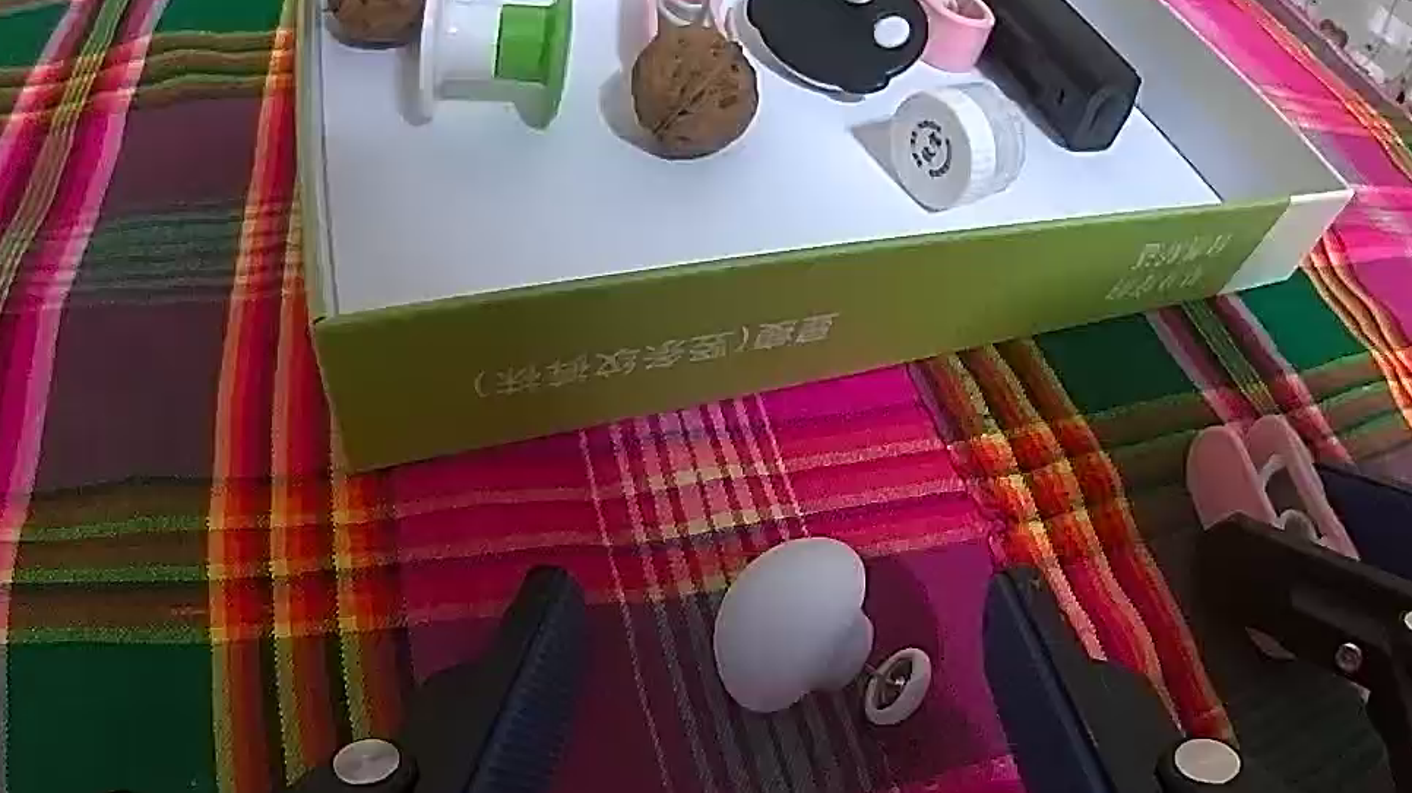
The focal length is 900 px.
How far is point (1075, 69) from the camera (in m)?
0.227
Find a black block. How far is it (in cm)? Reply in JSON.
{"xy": [1056, 60], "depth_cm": 23.1}
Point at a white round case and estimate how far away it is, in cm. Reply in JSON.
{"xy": [953, 148], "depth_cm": 18.9}
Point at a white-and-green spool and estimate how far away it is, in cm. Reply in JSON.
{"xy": [493, 48], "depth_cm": 17.6}
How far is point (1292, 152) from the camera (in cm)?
21.9
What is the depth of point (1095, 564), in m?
0.153
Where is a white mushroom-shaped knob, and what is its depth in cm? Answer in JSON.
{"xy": [792, 644], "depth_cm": 11.0}
